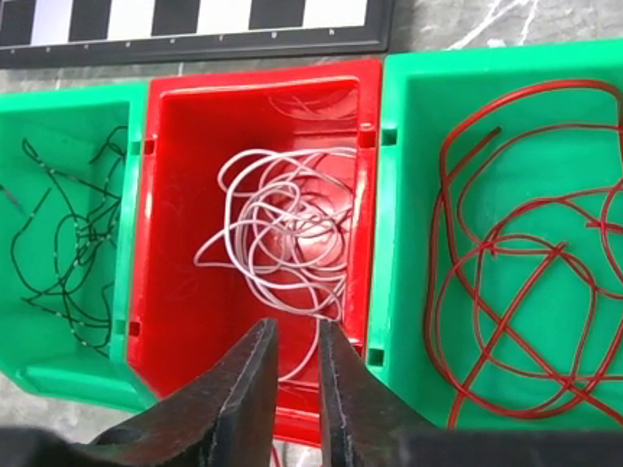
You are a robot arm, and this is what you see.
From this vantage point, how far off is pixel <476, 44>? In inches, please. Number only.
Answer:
12.0
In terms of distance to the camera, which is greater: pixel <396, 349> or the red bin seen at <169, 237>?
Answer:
red bin seen at <169, 237>
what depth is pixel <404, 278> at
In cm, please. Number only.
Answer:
23.5
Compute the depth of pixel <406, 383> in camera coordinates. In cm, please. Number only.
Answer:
24.7
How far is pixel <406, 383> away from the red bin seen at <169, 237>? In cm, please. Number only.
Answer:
13.5
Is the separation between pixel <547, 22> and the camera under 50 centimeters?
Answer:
yes
